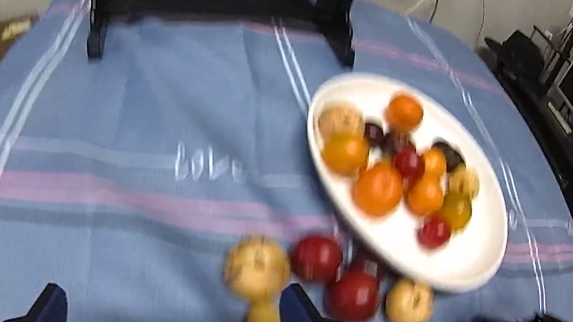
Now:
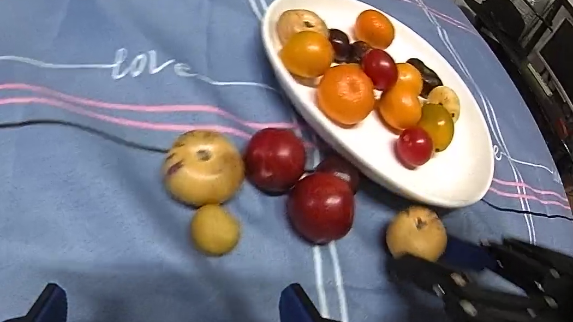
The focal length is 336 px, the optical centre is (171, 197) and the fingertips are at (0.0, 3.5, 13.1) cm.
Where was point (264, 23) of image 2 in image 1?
[307, 119]
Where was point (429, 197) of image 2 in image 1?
[445, 280]
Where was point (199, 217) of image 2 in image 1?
[254, 310]
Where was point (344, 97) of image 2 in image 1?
[376, 195]
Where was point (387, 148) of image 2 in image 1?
[411, 237]
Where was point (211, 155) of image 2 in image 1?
[266, 265]
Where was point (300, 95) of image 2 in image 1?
[338, 194]
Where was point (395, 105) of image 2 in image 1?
[420, 196]
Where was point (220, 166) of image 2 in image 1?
[272, 274]
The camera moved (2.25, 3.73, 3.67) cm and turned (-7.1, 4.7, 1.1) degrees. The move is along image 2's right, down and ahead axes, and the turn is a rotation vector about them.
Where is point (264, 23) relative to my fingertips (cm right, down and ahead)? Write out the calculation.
Match in image 1: (307, 119)
Lens distortion: too large to triangulate
Depth ≈ 23.2 cm
Right of the camera ≈ 7.3 cm
Down from the camera ≈ -13.7 cm
Offset = (right, down, depth) − fingertips = (7.3, -13.7, 23.2) − (0.0, 3.5, 13.1) = (7.3, -17.2, 10.1) cm
Between the fingers? no
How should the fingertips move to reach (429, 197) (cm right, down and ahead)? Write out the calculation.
Match in image 1: (445, 280)
Lens distortion: too large to triangulate
Depth ≈ 17.0 cm
Right of the camera ≈ 16.7 cm
Down from the camera ≈ 0.0 cm
Offset = (right, down, depth) − fingertips = (16.7, 0.0, 17.0) − (0.0, 3.5, 13.1) = (16.7, -3.5, 3.9) cm
Between the fingers? no
